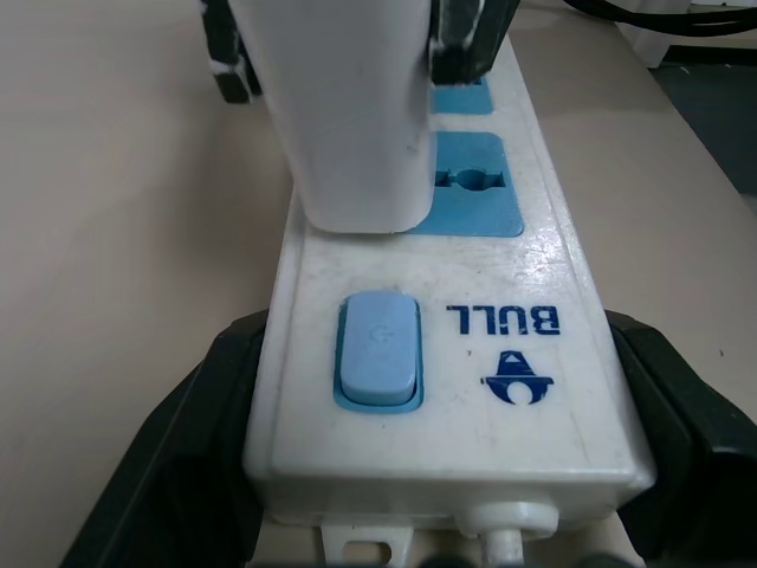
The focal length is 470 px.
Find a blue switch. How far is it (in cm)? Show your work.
Location: (379, 350)
Edges: (378, 290), (378, 412)
Apparent span = 412 - 290 = 122 px
Real span ≈ 1.9 cm
Distance from the camera = focal length × real span / apparent span = 470 × 1.9 / 122 = 7.3 cm
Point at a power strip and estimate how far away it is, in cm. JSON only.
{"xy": [450, 356], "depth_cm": 7.2}
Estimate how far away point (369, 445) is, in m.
0.063
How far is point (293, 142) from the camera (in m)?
0.069
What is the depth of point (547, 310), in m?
0.078
